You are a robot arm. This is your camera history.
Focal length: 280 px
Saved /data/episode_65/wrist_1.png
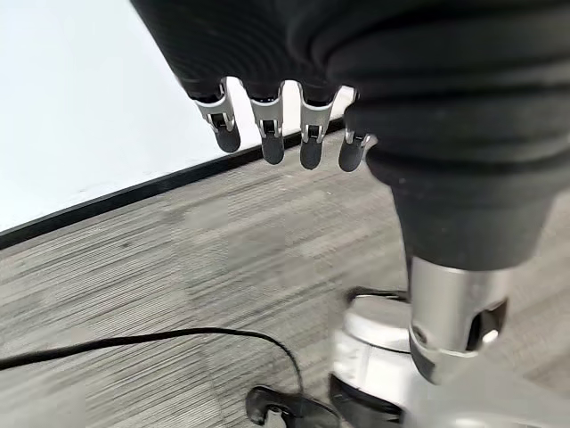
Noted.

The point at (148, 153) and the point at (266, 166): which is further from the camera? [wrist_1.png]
point at (266, 166)
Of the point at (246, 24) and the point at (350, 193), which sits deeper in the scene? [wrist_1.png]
point at (350, 193)
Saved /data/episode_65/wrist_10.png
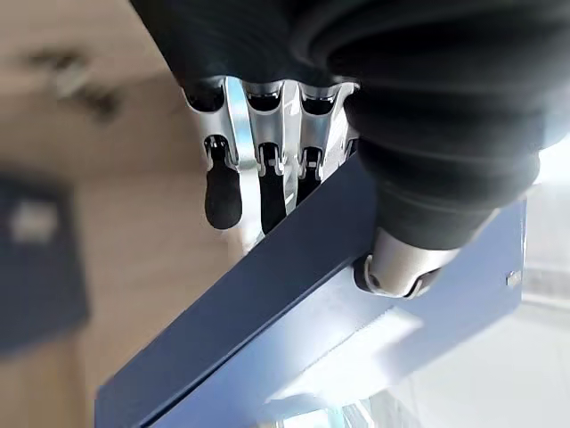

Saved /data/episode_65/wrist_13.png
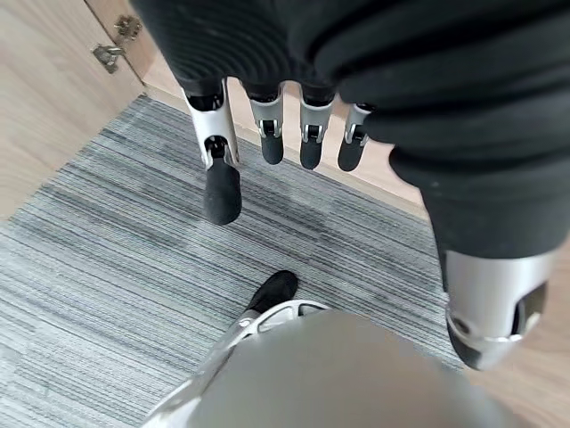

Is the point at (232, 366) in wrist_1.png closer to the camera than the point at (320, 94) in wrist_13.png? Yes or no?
no
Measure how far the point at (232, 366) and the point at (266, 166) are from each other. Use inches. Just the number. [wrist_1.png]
17.7
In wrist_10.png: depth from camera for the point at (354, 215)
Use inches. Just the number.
3.9
